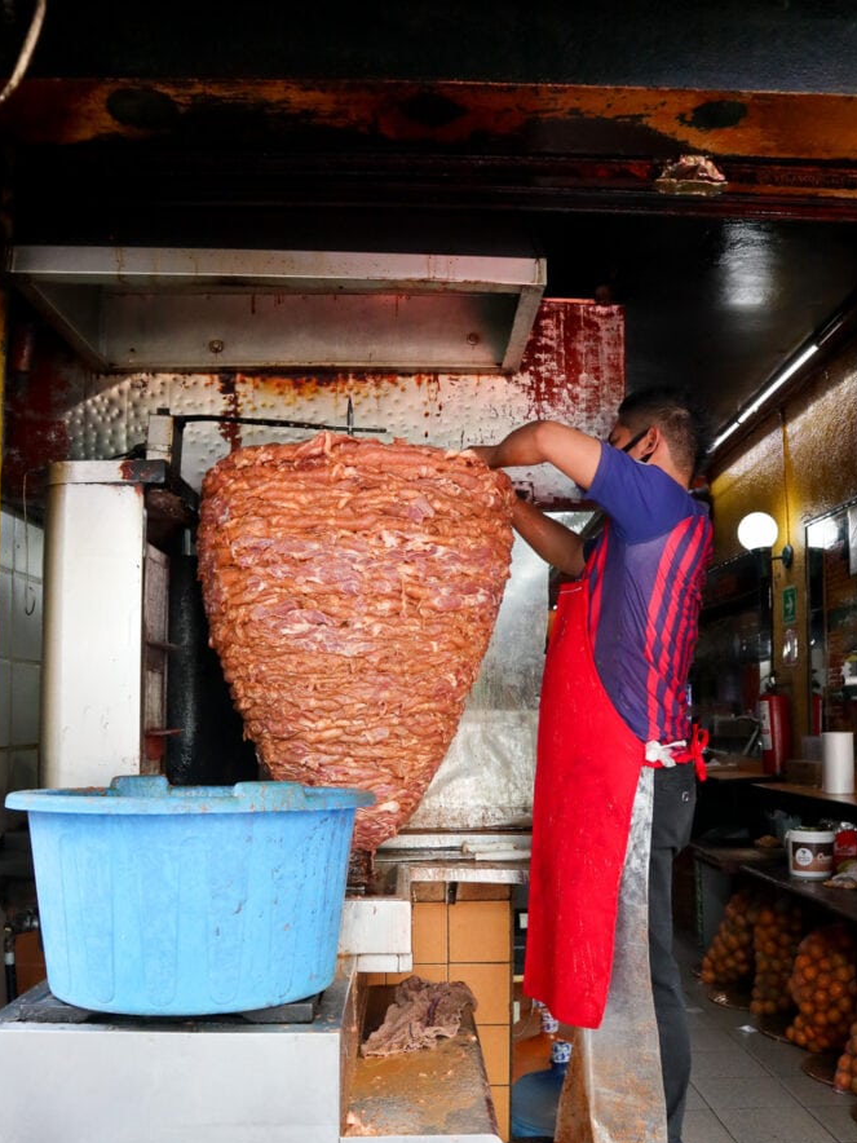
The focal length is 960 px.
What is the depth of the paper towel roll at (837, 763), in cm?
529.7
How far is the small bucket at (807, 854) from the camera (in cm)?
498.0
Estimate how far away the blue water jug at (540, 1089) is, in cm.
317.2
